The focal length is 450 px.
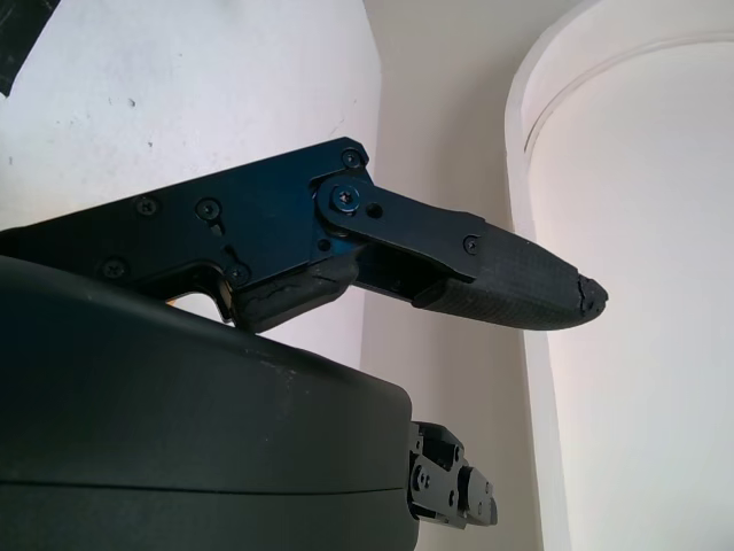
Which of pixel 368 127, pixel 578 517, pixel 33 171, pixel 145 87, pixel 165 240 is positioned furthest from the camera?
pixel 368 127

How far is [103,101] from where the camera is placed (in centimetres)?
26.5

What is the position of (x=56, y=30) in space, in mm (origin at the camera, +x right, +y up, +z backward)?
(-172, 132, -240)

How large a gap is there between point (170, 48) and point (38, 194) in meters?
0.160

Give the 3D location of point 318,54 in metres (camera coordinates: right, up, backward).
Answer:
(-0.078, 0.297, -0.600)

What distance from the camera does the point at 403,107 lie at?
3.165 feet

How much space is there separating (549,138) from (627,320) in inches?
15.48

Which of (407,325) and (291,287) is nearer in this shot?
(291,287)

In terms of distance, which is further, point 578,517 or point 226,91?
point 578,517

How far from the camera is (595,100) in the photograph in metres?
0.898

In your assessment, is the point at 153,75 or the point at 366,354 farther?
the point at 366,354

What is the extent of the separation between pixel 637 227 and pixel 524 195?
8.20 inches

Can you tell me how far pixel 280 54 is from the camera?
0.485 meters

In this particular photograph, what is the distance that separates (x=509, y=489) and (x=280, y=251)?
0.680 metres

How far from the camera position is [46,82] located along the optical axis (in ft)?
0.763

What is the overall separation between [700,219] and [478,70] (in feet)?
1.700

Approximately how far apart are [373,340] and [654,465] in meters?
0.451

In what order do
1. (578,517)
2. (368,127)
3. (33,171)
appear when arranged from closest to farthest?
(33,171) < (578,517) < (368,127)

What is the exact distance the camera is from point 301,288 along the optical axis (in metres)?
0.084

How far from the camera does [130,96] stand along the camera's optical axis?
284 mm

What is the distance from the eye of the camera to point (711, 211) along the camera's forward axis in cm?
75.1

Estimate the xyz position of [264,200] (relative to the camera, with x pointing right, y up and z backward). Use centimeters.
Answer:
(-2.1, 1.4, -8.4)

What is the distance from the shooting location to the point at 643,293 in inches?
28.60
